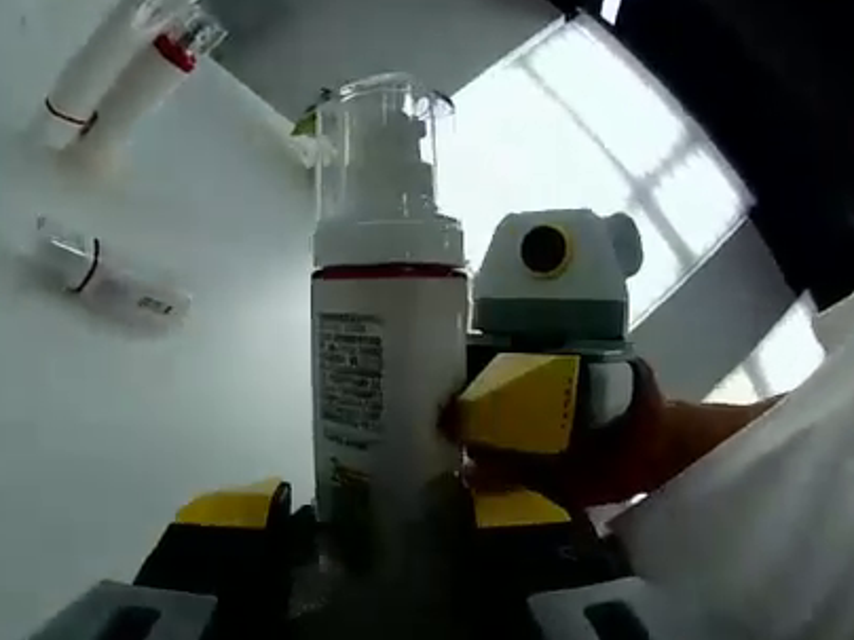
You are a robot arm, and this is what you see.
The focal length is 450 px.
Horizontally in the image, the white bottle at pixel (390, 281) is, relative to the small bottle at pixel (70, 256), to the right.
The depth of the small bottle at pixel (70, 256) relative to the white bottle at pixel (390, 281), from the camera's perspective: farther.
